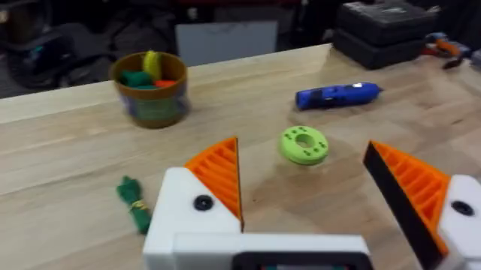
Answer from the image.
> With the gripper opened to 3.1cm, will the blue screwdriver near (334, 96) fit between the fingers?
No.
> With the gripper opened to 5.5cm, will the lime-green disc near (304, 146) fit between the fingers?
No.
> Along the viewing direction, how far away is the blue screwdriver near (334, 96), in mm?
Roughly 604mm.
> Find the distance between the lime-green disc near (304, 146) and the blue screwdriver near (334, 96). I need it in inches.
Roughly 6.2in.
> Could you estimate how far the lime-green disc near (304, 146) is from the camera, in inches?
Roughly 20.8in.
